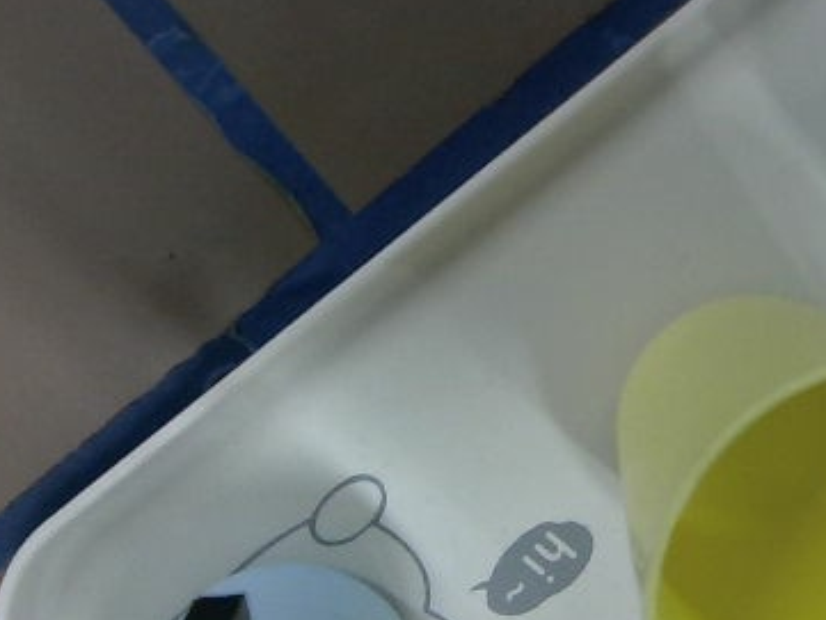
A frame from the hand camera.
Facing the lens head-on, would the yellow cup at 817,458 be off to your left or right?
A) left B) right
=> A
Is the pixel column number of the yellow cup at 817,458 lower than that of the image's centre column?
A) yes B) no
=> B
